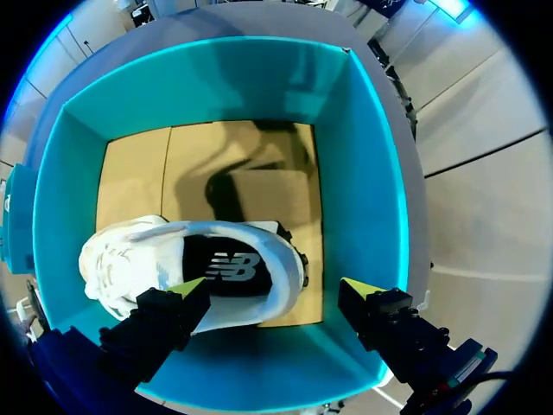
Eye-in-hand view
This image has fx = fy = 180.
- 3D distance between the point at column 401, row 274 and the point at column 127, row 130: 37.9 cm
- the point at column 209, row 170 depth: 22.2 cm
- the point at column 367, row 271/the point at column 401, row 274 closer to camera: the point at column 401, row 274
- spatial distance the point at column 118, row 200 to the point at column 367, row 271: 32.5 cm
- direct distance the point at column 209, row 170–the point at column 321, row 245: 17.3 cm
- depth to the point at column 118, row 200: 20.1 cm
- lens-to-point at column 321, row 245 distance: 22.5 cm
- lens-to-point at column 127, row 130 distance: 20.1 cm
